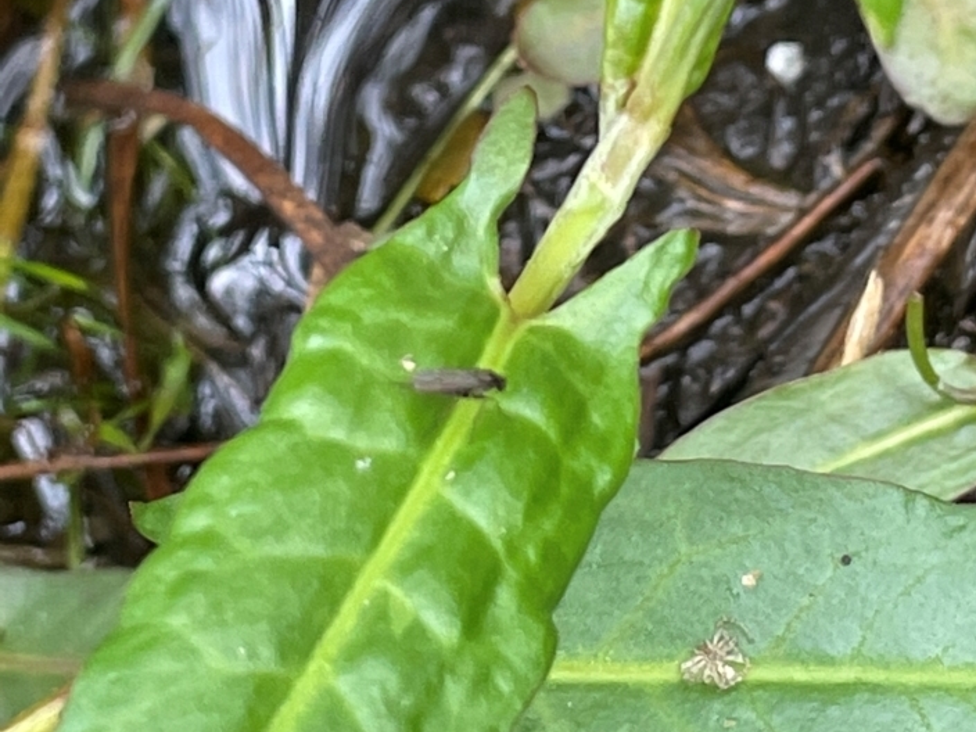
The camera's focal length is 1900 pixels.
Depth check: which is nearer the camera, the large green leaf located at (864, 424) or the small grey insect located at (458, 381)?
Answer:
The small grey insect is the nearer one.
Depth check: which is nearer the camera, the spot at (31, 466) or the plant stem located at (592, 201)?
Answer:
The plant stem located at (592, 201) is the nearer one.
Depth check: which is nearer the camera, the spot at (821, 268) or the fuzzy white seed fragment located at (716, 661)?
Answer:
The fuzzy white seed fragment located at (716, 661) is the nearer one.
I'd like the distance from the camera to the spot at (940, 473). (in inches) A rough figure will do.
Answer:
The spot at (940, 473) sits about 5 in away.
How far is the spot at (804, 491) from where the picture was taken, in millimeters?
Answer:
About 105 mm from the camera.
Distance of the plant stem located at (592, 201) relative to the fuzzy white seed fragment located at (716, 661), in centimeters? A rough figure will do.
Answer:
About 3 cm.
